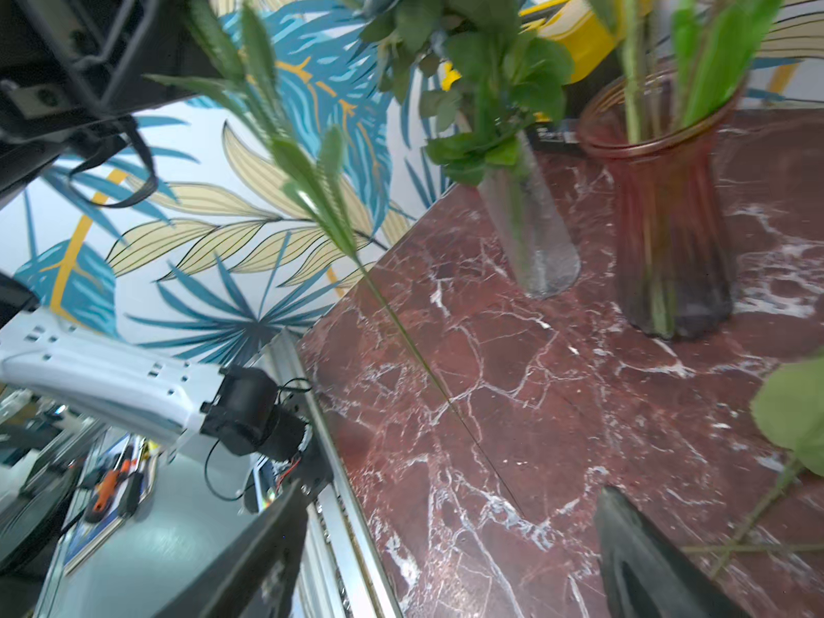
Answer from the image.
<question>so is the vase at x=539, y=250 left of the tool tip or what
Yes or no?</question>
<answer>No</answer>
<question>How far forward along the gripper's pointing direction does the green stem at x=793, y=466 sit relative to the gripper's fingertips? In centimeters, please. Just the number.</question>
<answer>11.8</answer>
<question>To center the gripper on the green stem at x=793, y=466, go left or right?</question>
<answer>right</answer>
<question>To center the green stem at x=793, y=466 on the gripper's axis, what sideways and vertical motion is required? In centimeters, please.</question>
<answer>right: 25.4, down: 12.6</answer>
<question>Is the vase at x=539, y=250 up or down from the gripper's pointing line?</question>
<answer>down</answer>
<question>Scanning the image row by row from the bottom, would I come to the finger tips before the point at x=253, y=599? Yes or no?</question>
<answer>No</answer>
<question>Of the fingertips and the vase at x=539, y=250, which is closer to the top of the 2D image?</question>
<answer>The vase at x=539, y=250</answer>
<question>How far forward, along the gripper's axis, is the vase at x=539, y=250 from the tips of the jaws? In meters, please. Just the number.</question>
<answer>0.340</answer>
